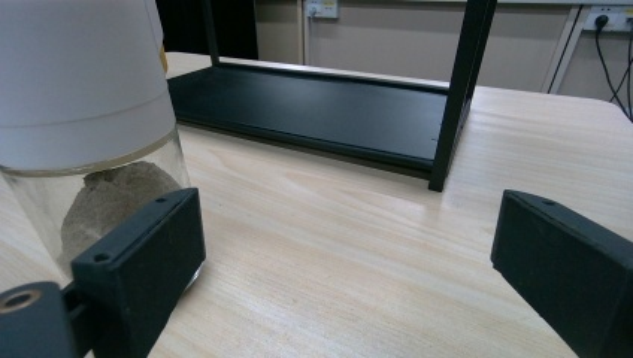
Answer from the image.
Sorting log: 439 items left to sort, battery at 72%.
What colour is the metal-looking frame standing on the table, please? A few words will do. It is black.
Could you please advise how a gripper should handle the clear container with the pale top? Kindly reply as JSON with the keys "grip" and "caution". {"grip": "Close both jaws gently around the sides and keep it upright", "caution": "Avoid squeezing hard, as the clear part may be breakable"}
What's the range from the camera to the point at column 442, row 188 in inches? 11.6 inches.
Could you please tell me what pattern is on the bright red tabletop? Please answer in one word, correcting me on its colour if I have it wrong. Beige
i need the depth for the jar at pixel column 90, row 127
Report lengths in inches. 5.2 inches.
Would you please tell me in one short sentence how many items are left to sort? There are 439 items left to sort.
